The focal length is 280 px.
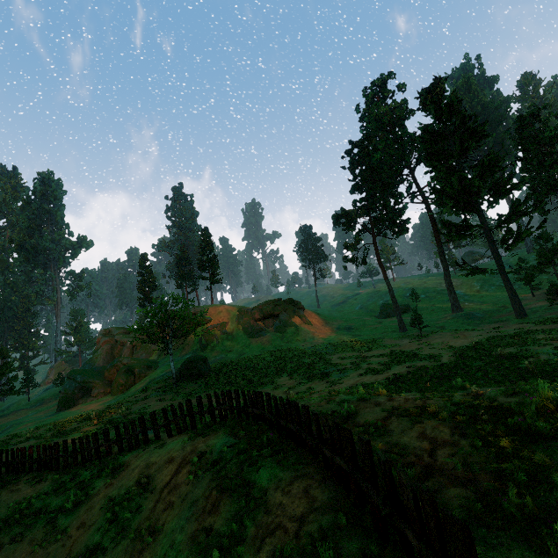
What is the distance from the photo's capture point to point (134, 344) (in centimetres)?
5233

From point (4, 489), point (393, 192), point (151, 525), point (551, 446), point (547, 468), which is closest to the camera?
point (547, 468)

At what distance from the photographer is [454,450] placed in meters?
5.67

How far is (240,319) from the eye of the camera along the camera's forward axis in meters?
48.7

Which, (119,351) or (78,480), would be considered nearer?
(78,480)

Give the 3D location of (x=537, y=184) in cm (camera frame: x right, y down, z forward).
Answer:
(3054, -1119, 3320)

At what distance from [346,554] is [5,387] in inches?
3696

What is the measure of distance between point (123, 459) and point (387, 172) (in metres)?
43.5

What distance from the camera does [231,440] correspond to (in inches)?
338

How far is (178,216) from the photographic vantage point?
79.3m

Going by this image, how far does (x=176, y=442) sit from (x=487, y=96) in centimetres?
10990

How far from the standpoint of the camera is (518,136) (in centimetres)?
3800

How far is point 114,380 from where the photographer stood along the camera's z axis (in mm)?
38854

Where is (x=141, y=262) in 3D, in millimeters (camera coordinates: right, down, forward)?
(-31180, -3718, 63573)

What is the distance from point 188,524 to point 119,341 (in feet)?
182

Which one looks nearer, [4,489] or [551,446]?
[551,446]

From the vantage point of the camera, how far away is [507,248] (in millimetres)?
32117

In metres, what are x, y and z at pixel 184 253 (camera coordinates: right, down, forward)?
(-21.83, -5.86, 65.28)

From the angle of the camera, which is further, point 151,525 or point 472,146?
point 472,146

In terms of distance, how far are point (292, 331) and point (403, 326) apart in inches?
634

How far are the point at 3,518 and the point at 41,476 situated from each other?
6.83 ft

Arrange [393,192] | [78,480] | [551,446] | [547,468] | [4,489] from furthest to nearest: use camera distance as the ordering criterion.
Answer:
[393,192] > [4,489] > [78,480] > [551,446] > [547,468]

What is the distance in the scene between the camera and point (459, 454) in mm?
5490
